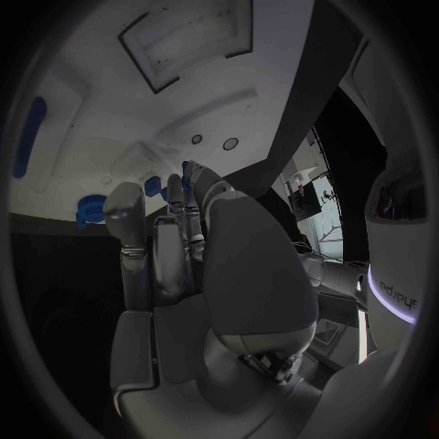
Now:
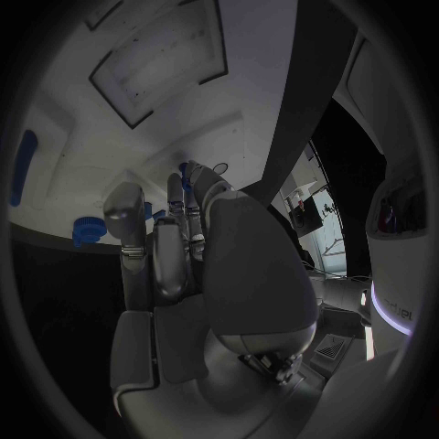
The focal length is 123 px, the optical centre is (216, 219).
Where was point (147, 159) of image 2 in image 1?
[161, 130]
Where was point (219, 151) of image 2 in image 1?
[232, 126]
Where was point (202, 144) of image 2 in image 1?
[217, 118]
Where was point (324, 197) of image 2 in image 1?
[323, 183]
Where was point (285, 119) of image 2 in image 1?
[295, 100]
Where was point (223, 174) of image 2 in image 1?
[233, 150]
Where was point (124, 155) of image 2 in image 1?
[138, 125]
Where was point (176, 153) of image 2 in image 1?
[191, 124]
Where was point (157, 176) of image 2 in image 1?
[169, 149]
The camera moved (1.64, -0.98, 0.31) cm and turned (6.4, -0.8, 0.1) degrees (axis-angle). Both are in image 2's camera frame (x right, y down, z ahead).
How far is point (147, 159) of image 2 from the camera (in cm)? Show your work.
Match in image 1: (161, 130)
Lens distortion: too large to triangulate
Estimated depth ≈ 10.6 cm
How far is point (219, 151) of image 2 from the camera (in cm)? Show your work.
Match in image 1: (232, 126)
Lens distortion: too large to triangulate
Estimated depth ≈ 12.8 cm
